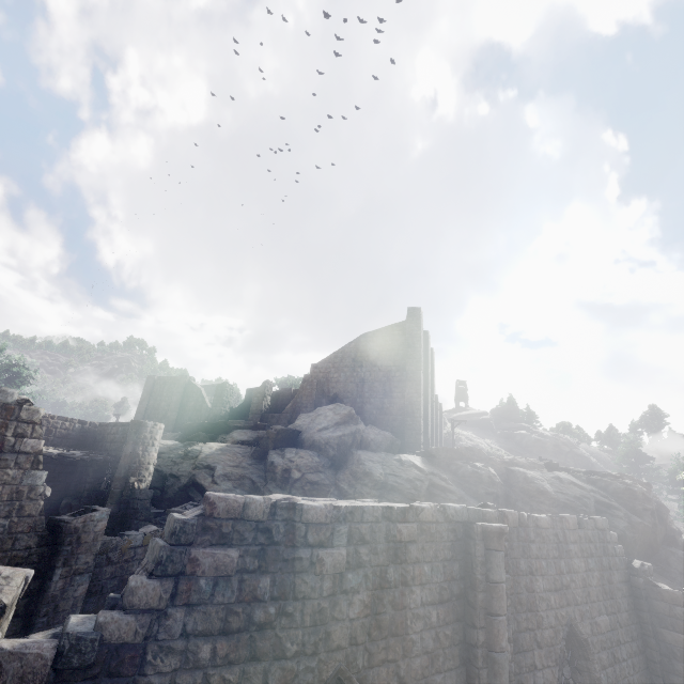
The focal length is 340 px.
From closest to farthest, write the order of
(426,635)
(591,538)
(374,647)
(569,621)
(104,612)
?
(104,612), (374,647), (426,635), (569,621), (591,538)

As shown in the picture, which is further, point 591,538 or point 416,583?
point 591,538

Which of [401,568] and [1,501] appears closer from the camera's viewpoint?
[401,568]

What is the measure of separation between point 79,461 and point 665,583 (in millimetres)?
36041

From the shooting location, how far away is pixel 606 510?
20891 millimetres

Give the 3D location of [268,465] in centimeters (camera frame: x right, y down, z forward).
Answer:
(-447, 753, 2088)

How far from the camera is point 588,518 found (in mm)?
13289

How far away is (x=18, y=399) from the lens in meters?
11.1

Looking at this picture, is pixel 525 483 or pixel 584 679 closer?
pixel 584 679

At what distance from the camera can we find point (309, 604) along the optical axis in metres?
6.22

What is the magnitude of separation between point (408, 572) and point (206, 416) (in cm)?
3086

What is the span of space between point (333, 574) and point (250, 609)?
164 centimetres

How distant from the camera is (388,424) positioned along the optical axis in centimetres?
2803

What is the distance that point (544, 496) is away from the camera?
20406 millimetres

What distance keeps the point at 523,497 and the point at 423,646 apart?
16831 millimetres

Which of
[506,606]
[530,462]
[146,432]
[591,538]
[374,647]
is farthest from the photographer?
[530,462]

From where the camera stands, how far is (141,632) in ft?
16.1

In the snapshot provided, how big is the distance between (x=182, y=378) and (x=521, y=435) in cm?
6870

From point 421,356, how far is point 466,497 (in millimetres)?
12331

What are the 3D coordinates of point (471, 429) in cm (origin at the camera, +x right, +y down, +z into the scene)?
(3007, 2017, 7919)

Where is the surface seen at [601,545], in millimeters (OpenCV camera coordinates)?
(9336, 7334, 12320)

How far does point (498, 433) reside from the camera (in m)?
77.1

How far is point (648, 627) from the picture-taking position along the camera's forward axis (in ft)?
40.1
